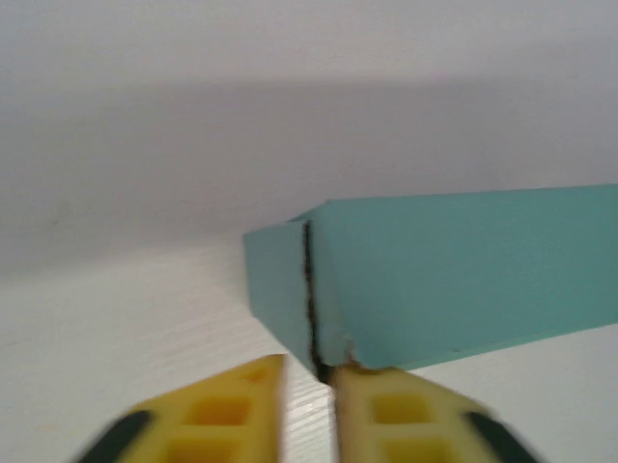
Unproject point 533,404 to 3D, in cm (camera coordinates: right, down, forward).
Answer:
(14.5, 11.0, 23.8)

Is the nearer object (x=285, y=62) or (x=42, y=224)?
(x=42, y=224)

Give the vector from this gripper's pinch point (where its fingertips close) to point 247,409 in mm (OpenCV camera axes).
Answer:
(-12, -2, -25)

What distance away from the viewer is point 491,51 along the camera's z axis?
0.762 ft

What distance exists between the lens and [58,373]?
16.1 cm

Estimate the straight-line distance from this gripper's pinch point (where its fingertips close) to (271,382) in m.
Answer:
0.021

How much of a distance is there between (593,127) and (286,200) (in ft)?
0.735

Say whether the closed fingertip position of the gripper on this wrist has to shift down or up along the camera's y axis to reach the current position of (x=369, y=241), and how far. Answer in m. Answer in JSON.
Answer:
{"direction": "up", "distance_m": 0.032}

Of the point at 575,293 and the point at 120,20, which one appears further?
the point at 120,20

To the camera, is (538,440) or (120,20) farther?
(538,440)

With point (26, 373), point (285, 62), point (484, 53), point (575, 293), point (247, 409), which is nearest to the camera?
point (247, 409)

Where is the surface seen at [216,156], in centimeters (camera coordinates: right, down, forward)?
(-4.3, -3.6, 18.2)

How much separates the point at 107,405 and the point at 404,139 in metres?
0.198

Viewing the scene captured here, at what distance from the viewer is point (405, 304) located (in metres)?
0.086

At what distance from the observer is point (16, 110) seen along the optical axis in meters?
0.157

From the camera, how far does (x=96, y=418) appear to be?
16.4 cm

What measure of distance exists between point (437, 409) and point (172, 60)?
0.587 feet

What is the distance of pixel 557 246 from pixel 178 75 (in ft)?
0.552

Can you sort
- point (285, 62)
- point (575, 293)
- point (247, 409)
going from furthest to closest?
point (285, 62) > point (575, 293) > point (247, 409)

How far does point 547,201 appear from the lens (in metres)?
0.112

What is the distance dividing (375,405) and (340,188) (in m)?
0.141

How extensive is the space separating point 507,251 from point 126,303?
0.153 metres

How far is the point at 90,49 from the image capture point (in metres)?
0.166

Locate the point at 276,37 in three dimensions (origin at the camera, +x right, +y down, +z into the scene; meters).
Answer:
(-0.015, -0.099, 0.191)

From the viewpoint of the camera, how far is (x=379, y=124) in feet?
0.683

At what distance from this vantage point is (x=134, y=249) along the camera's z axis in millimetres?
170

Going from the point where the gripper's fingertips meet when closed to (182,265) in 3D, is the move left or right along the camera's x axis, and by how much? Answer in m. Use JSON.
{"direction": "left", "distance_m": 0.060}
